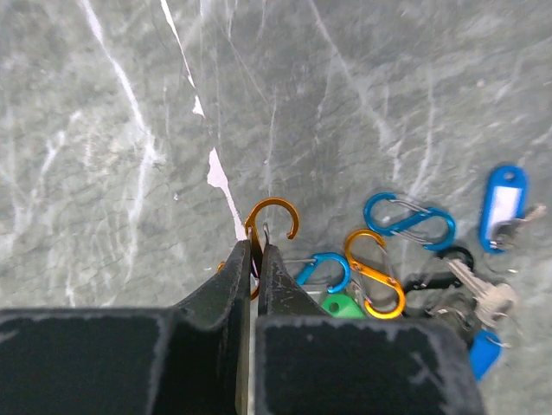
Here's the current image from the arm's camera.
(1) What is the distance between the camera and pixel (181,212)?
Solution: 191mm
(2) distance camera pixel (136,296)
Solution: 197mm
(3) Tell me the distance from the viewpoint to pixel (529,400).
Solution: 198mm
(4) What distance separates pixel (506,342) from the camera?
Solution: 194mm
